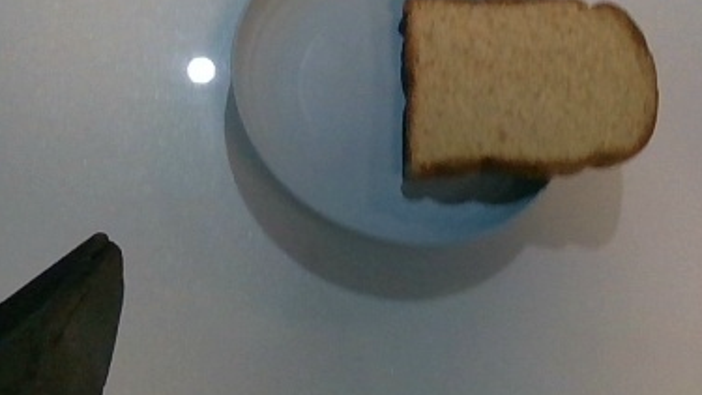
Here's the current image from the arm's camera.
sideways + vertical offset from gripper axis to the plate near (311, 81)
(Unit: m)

0.033 meters left, 0.124 meters down

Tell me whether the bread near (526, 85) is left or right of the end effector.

Right

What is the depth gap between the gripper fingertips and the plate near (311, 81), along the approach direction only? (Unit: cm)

29.0 centimeters

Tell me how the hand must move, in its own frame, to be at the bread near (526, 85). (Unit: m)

0.085 meters right, 0.123 meters down, 0.283 meters forward

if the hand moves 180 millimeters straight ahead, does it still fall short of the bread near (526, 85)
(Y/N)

Y

